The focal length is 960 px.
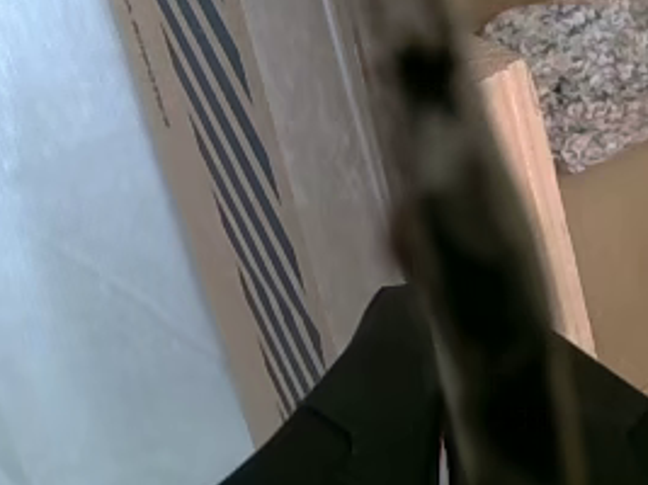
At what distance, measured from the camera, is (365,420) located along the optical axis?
7.2cm

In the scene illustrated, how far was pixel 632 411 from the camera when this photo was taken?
0.240 feet

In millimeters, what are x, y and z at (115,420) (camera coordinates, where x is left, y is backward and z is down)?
(49, -233, 42)

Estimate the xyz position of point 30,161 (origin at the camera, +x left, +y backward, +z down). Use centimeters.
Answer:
(6.9, -22.5, -1.9)

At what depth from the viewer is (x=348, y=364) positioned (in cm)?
8.4

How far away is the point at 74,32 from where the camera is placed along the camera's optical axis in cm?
22.7

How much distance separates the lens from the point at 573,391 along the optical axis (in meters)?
0.077

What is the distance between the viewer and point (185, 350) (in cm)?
23.8

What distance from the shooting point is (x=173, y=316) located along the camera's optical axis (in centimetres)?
23.7

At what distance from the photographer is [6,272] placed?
224 mm

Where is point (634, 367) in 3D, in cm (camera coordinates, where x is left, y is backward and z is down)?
(-9.5, -29.3, 3.8)

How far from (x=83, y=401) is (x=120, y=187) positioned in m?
0.051

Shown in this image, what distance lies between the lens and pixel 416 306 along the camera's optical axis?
97 mm
